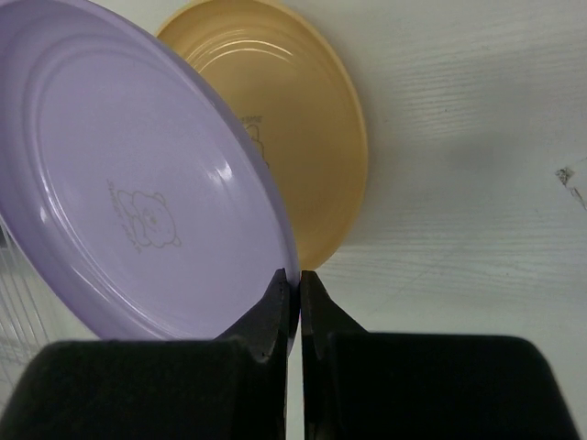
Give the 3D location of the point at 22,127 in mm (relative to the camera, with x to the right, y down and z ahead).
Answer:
(-143, -49, 185)

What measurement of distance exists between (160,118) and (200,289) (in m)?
0.085

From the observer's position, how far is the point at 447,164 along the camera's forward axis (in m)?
0.214

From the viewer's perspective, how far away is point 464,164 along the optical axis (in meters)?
0.210

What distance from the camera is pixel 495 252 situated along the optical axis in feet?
0.711

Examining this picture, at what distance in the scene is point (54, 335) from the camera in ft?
1.684

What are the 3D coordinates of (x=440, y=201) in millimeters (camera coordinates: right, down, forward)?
(88, -13, 222)

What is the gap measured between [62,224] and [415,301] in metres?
0.228

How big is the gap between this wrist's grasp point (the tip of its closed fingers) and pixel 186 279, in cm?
6.7

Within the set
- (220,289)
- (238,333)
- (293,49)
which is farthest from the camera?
(293,49)

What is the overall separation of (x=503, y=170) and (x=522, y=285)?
0.234 ft

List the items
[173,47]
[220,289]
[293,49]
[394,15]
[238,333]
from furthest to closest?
[173,47]
[293,49]
[394,15]
[220,289]
[238,333]

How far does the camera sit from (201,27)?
24.8cm

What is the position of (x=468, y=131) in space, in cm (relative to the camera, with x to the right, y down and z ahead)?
(9.7, -5.2, 20.4)

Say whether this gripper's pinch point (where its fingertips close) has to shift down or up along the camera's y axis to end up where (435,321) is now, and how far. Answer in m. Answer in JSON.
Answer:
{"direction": "down", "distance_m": 0.045}

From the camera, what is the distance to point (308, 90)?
0.763ft

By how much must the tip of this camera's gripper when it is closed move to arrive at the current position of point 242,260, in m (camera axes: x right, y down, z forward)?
(-0.023, -0.006, 0.014)

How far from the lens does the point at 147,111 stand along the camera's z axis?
14.9 cm

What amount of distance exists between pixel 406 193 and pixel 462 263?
0.185 feet

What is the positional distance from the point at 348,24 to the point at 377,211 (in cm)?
11.7

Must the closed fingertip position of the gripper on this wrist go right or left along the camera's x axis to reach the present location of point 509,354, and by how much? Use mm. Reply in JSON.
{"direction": "right", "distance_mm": 22}

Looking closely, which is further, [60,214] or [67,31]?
[60,214]

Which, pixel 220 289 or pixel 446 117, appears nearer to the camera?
pixel 220 289

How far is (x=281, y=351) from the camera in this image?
7.2 centimetres

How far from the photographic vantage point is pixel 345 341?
3.5 centimetres

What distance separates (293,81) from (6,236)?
0.466 metres

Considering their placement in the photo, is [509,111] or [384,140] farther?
[384,140]
